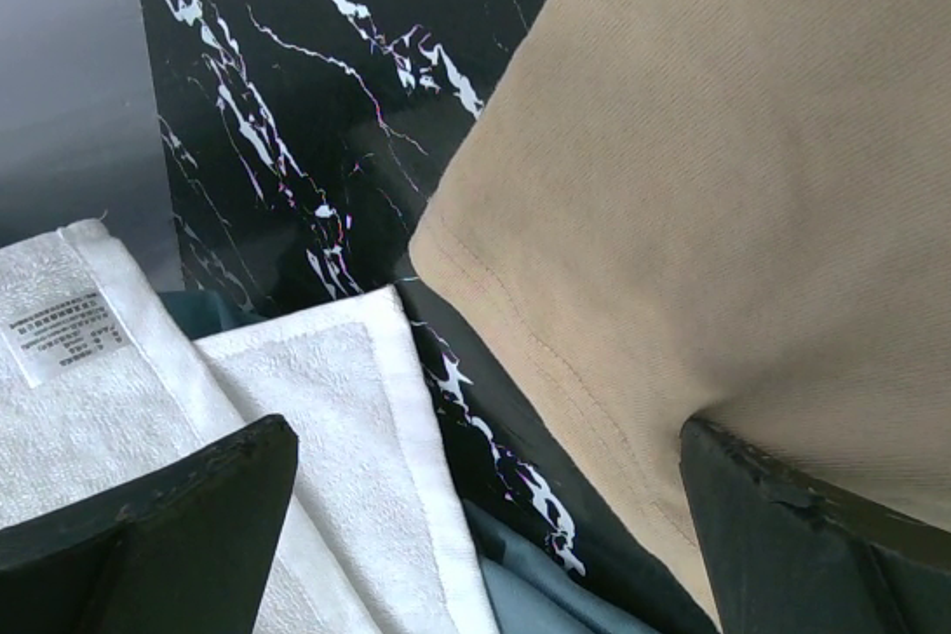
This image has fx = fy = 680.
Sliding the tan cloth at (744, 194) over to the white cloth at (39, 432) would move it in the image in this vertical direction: down.
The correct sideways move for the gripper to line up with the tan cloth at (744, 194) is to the right.
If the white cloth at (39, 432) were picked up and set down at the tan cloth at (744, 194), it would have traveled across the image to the right.
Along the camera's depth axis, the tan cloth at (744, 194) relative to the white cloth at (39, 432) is closer.
